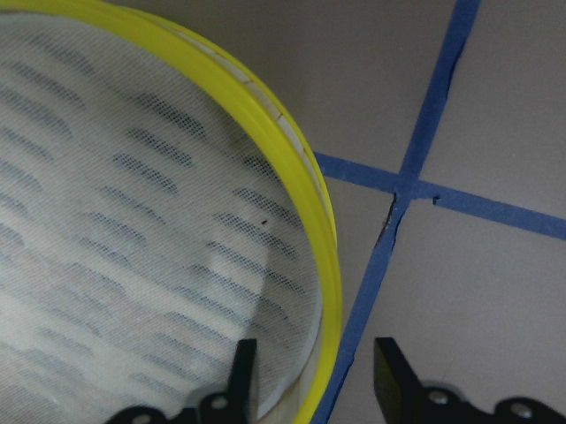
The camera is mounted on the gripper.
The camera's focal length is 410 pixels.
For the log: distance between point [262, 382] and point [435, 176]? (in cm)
12.9 cm
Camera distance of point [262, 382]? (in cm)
19.9 cm
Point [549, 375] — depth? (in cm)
21.9 cm
